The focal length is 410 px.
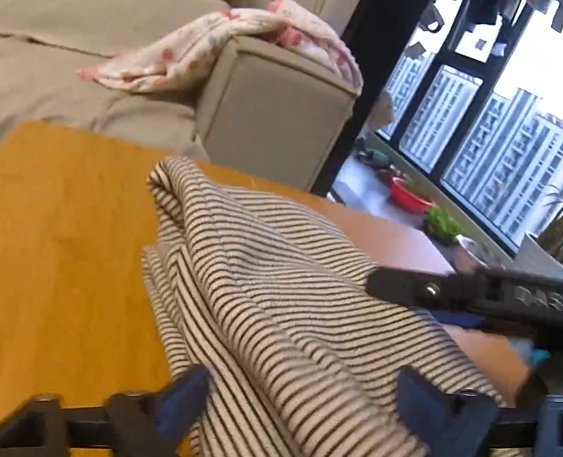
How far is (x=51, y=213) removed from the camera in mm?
251

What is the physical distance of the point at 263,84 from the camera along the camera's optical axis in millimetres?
653

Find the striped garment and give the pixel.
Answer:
[279, 317]

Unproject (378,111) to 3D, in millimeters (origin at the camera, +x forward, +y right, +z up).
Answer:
(1644, 398, 497)

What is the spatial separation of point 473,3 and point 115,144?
2741 millimetres

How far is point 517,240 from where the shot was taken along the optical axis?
2.307m

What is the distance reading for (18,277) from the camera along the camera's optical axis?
19.3 cm

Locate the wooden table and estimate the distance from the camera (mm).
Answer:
(3, 263), 195 mm

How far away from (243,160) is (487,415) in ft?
2.197

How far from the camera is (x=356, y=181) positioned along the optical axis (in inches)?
107.64

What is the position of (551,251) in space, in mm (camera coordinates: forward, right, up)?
(1549, 1202, -74)

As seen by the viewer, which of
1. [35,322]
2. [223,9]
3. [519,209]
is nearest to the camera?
[35,322]

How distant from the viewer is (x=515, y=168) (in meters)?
2.362

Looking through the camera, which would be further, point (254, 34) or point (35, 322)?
point (254, 34)

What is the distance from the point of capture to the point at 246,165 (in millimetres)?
724

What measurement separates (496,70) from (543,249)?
5.060 ft

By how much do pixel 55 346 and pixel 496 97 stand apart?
2990 millimetres

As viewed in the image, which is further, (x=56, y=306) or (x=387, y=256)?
(x=387, y=256)

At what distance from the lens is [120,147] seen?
0.381m
